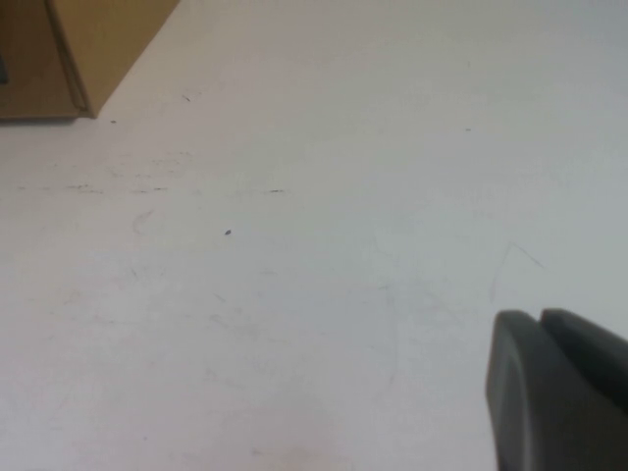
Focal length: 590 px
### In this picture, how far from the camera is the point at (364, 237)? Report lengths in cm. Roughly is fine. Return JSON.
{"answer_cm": 32}

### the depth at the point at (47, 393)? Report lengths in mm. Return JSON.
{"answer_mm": 262}

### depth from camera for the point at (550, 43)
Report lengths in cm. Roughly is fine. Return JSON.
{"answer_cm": 48}

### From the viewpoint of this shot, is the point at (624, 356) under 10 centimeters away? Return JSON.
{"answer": true}

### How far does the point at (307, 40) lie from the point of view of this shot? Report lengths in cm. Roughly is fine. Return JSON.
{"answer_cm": 52}

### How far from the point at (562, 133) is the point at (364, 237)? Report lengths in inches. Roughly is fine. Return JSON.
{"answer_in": 6}

